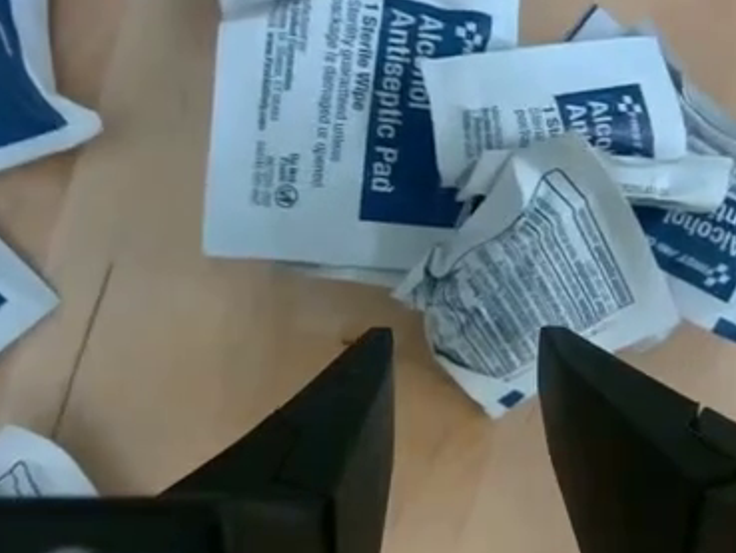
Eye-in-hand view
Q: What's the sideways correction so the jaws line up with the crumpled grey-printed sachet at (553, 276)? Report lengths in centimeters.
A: 1.2cm to the right.
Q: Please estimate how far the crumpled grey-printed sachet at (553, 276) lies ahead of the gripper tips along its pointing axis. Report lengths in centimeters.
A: About 0.7cm.
